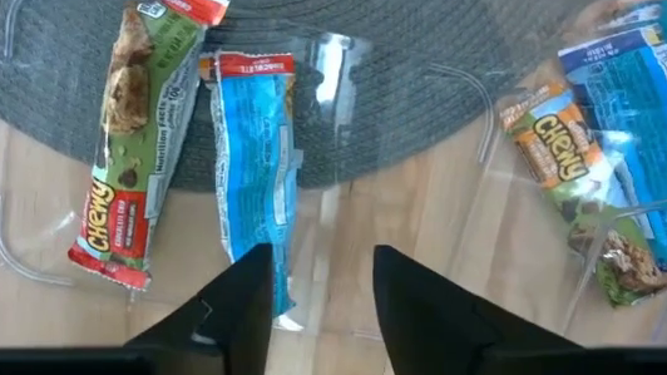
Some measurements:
How far away from the fingertips is the green-and-red Chewy bar near x=139, y=138 in metres? -> 0.095 m
The gripper tips — how far from the blue bar near x=256, y=174 in metres? -> 0.067 m
